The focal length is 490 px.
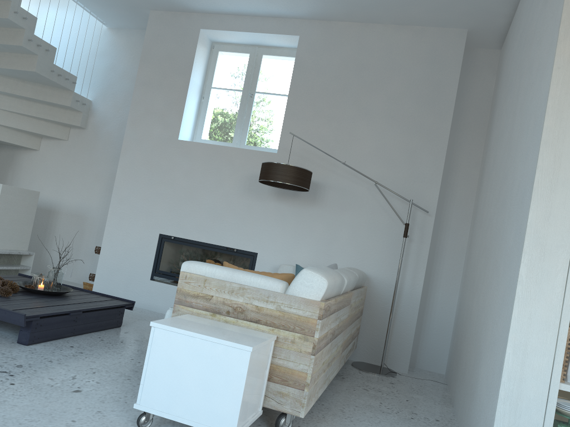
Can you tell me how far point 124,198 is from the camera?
5368 millimetres

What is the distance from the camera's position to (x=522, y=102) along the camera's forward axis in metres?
2.88

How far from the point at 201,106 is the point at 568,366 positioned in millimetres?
4546

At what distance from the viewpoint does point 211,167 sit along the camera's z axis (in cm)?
514

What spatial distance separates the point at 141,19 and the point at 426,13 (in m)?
3.30

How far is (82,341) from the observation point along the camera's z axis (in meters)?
3.50

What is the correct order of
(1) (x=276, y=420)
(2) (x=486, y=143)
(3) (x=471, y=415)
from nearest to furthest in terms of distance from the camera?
(1) (x=276, y=420), (3) (x=471, y=415), (2) (x=486, y=143)

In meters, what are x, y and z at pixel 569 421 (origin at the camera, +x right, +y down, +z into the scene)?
(1.19, 0.84, 2.06)

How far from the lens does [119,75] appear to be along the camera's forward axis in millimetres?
6162

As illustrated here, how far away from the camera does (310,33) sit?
16.4 ft

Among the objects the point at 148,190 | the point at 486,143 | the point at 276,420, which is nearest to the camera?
the point at 276,420

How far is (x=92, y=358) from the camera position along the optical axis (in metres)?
3.17

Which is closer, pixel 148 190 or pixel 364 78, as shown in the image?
pixel 364 78

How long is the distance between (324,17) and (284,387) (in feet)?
12.4

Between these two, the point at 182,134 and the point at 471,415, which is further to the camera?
the point at 182,134

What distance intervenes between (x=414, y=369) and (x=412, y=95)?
8.54 feet

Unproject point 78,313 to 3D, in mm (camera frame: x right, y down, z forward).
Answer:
(-1498, 684, 3585)

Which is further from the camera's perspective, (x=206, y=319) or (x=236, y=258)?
(x=236, y=258)

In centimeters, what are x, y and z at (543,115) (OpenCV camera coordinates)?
(117, -47, 223)

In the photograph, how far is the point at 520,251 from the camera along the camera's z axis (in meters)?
2.20

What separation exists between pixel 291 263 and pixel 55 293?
2097mm

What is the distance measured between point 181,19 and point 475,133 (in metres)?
3.34

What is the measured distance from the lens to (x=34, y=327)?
10.5 feet
